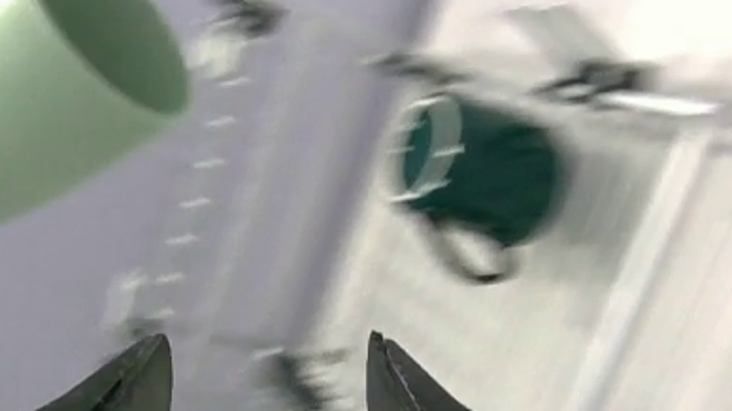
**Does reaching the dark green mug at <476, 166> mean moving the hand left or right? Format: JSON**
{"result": "right"}

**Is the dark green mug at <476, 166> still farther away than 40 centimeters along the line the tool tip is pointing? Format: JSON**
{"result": false}

